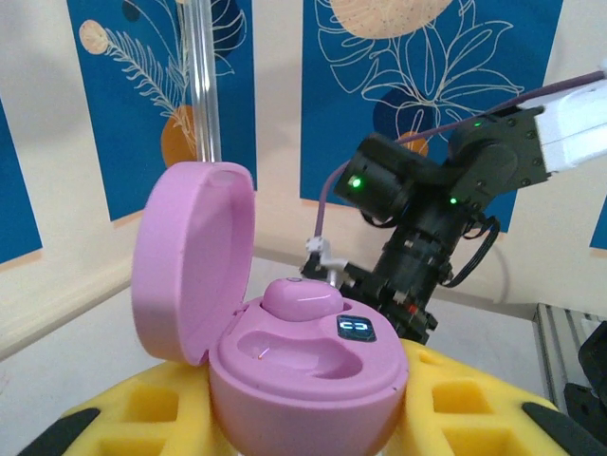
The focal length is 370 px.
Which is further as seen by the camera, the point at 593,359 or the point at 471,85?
the point at 471,85

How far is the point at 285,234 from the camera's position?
87.6cm

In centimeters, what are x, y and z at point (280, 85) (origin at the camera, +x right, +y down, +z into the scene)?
(-4.9, -28.8, 75.8)

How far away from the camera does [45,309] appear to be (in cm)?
59.6

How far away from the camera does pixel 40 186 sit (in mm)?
557

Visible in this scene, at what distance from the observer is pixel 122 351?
549 millimetres

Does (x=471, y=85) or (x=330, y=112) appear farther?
(x=330, y=112)

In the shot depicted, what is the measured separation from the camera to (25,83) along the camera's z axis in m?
0.516

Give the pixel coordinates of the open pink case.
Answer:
(303, 375)

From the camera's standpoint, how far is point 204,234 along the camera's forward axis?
86 millimetres

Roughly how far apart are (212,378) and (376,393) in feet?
0.096

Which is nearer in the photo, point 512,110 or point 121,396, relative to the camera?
point 121,396

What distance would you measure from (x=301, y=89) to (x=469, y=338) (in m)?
0.545

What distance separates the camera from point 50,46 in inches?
21.14

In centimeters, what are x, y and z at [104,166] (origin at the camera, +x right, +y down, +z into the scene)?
(-34.9, -10.6, 64.9)

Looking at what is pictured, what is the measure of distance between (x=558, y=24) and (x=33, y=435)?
2.860 ft

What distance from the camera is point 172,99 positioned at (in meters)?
0.763

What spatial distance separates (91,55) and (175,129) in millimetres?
219
